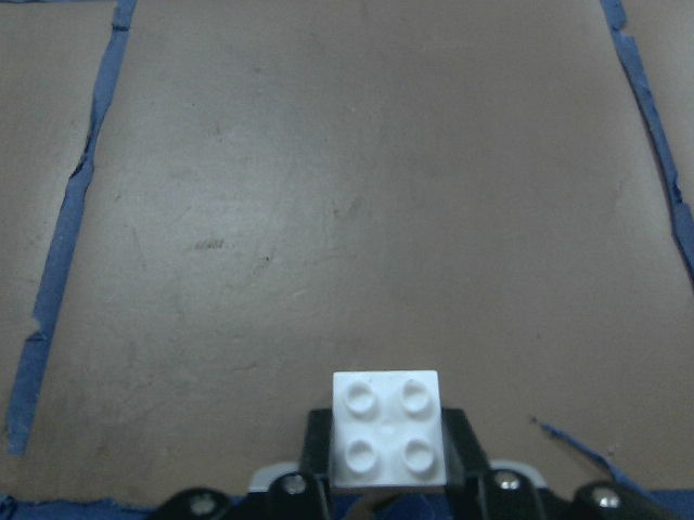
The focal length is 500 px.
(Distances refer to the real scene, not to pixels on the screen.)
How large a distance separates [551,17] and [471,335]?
6.51 inches

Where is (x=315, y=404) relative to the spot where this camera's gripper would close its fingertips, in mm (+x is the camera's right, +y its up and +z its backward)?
(-24, 10, -9)

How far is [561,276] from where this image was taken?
184mm

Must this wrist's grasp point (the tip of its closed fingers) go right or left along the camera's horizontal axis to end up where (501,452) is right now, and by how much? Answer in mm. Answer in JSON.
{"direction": "right", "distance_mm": 36}

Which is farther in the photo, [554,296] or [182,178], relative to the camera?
[182,178]

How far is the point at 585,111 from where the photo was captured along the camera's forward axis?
21.6 centimetres

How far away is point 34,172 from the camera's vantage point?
21.2 cm

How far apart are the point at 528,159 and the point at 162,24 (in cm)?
18.8

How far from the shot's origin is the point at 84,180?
0.210 metres

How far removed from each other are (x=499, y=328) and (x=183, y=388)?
0.366 feet

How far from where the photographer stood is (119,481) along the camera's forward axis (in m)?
0.160

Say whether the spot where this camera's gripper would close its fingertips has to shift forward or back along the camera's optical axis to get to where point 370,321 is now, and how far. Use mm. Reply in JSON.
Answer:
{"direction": "forward", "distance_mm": 20}

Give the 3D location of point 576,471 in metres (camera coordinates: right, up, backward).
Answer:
(0.070, -0.068, -0.157)

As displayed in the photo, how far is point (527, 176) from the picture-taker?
203 mm

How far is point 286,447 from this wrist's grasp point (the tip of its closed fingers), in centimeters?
3.3

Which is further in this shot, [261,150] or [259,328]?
[261,150]

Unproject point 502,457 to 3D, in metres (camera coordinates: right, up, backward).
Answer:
(0.048, -0.064, -0.160)

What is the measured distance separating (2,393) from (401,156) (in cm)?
17.2

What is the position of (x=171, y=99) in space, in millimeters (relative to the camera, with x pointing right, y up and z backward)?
(-82, 71, -227)

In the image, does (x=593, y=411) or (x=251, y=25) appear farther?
(x=251, y=25)

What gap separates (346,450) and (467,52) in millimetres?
184

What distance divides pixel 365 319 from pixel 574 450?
3.13 inches

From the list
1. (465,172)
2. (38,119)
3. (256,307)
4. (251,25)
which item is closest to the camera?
(256,307)

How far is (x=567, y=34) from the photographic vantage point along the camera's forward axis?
0.235m

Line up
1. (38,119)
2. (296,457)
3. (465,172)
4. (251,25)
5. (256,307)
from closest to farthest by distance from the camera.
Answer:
(296,457) → (256,307) → (465,172) → (38,119) → (251,25)

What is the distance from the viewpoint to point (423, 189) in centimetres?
20.2

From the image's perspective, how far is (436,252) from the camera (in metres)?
0.190
